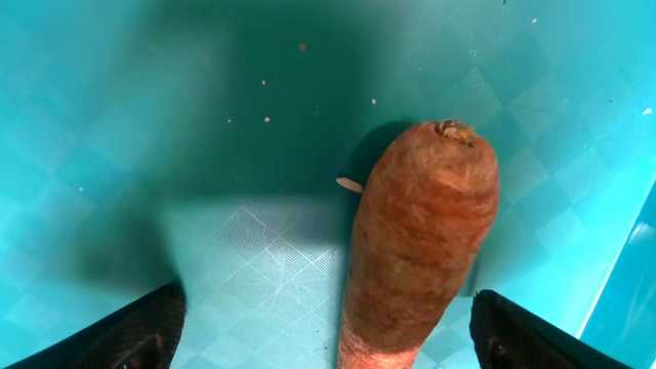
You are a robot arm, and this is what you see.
### how far to strafe and how far to raise or lower to aim at the carrot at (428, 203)
[inches] A rough figure will do. Just the number. Use signs: + is right and down.
+1, -2

